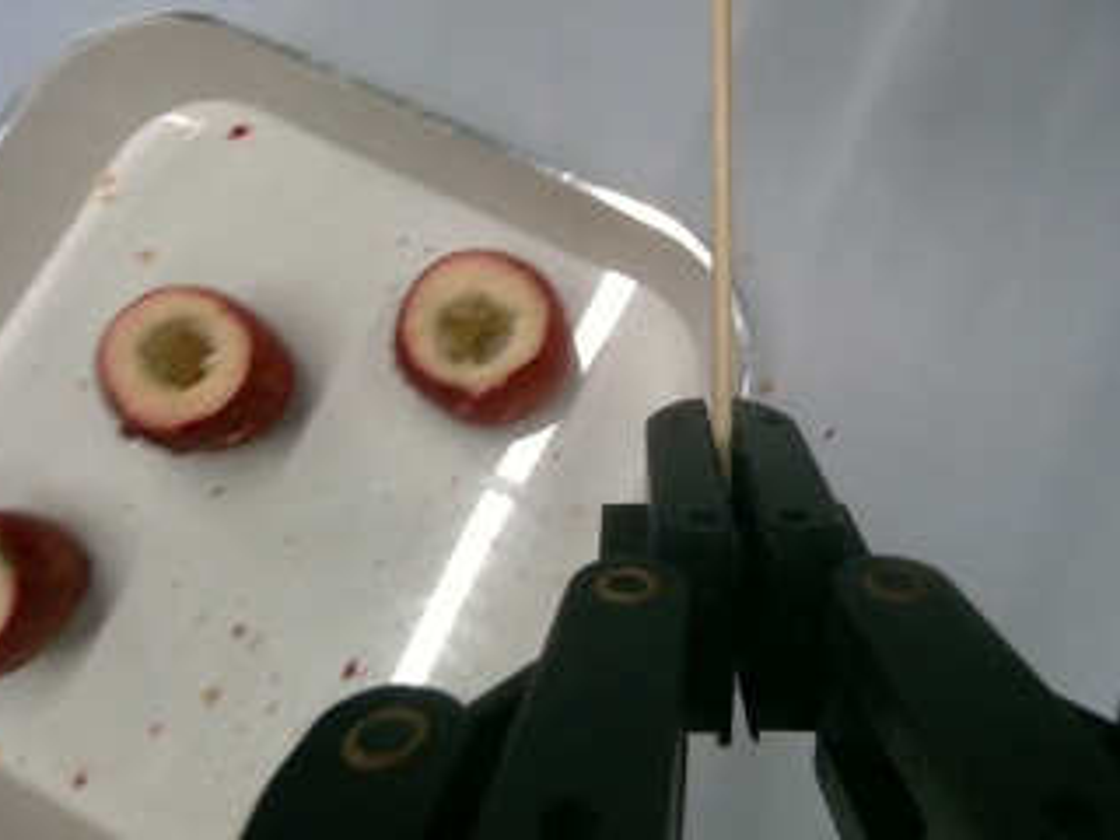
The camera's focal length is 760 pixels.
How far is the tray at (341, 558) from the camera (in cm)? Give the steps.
Physical size ≈ 14.3 cm
Edges: (30, 785), (432, 115)
Size in pixels = √((432 − 30)² + (785 − 115)²) = 781 px
Distance = focal length × physical size ÷ size in pixels = 760 × 14.3 ÷ 781 = 13.9 cm
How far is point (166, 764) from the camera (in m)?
0.14
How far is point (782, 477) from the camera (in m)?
0.08
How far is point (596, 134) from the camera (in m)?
0.16
